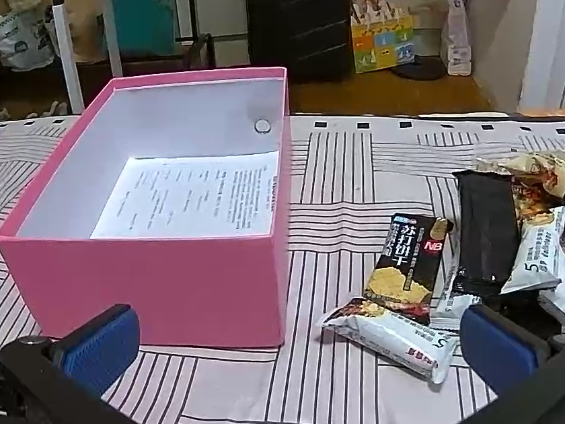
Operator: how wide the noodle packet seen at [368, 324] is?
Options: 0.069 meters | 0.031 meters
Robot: 0.031 meters
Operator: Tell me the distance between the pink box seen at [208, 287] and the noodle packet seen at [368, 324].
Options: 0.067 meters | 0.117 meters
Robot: 0.117 meters
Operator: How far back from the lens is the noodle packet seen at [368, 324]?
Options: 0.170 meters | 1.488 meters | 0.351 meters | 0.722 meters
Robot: 0.351 meters
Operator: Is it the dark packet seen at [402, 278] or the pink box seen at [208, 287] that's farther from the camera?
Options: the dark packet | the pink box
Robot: the dark packet
